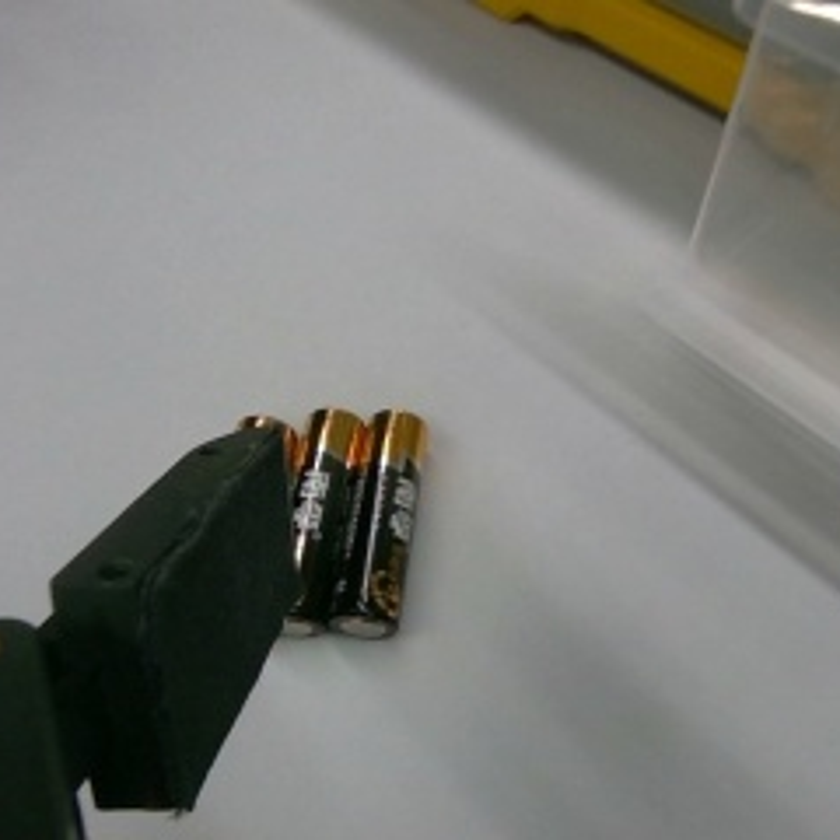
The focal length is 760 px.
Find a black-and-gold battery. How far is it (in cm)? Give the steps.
Pixel: (334, 453)
Endpoints: (293, 636), (343, 410)
Apparent span = √((343 − 293)² + (636 − 410)²) = 231 px
True span ≈ 5.1 cm
Depth = focal length × true span / apparent span = 760 × 5.1 / 231 = 16.8 cm
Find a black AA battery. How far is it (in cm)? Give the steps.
Pixel: (386, 498)
Endpoints: (362, 636), (397, 412)
Apparent span = √((397 − 362)² + (636 − 412)²) = 227 px
True span ≈ 5.1 cm
Depth = focal length × true span / apparent span = 760 × 5.1 / 227 = 17.1 cm
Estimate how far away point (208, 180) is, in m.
0.234
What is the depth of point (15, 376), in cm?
18.8
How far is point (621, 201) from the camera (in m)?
0.237
